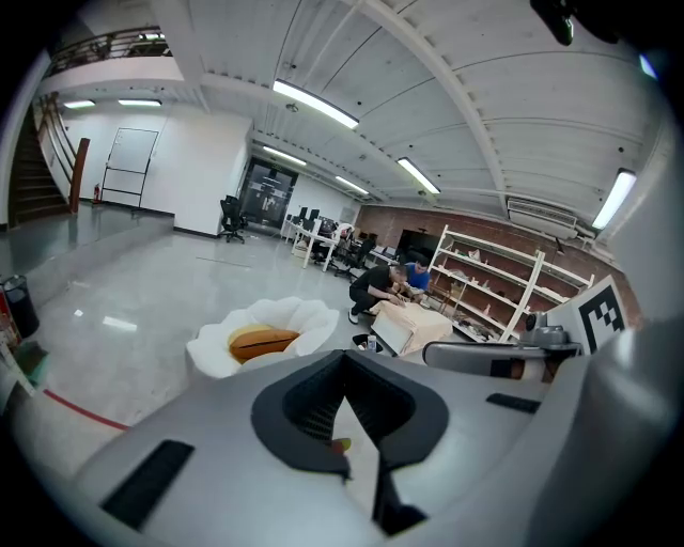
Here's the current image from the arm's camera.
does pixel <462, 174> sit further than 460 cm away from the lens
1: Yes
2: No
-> 2: No
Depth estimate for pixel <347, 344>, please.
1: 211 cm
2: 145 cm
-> 2: 145 cm
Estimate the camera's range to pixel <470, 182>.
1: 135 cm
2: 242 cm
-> 2: 242 cm
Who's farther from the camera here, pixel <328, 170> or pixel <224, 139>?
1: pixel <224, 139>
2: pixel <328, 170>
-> 2: pixel <328, 170>
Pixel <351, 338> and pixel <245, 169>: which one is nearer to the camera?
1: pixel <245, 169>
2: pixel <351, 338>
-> 2: pixel <351, 338>
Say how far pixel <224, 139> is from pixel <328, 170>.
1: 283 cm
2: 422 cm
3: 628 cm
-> 1: 283 cm
